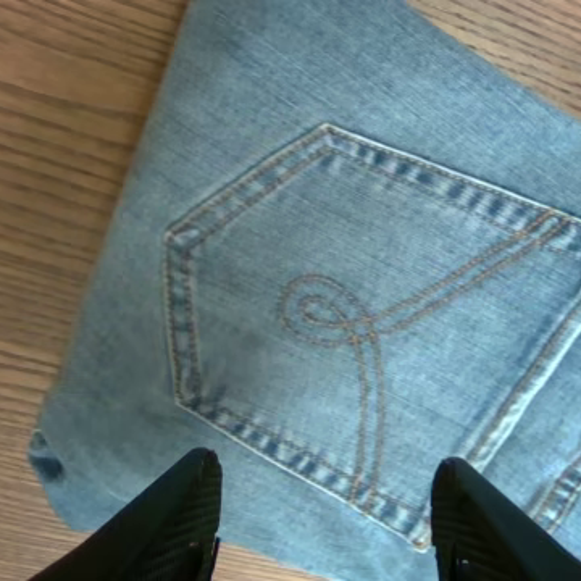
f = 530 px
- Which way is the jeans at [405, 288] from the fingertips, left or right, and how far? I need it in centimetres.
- Right by 3.1 centimetres.
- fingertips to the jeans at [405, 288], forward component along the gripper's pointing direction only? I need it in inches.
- Around 4.7 inches.
